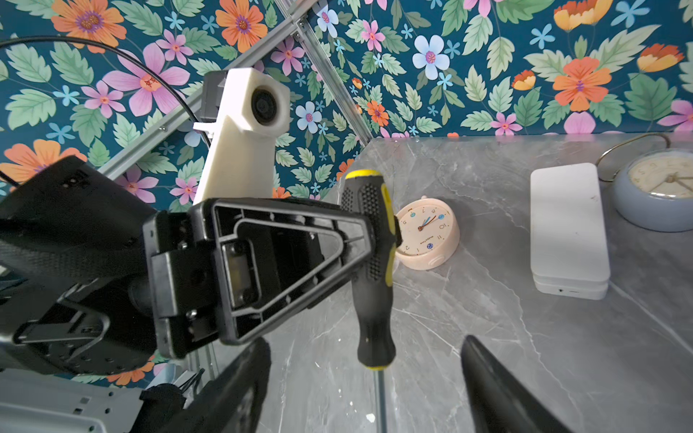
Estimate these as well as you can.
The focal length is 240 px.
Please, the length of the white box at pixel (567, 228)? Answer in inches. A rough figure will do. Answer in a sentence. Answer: Judging from the image, the white box at pixel (567, 228) is about 6 in long.
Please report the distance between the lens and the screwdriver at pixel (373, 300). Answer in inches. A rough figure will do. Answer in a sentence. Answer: The camera depth at the screwdriver at pixel (373, 300) is 4 in.
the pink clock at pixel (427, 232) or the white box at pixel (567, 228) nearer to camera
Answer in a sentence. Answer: Comparing how far the pink clock at pixel (427, 232) and the white box at pixel (567, 228) are from the camera, the nearer is the white box.
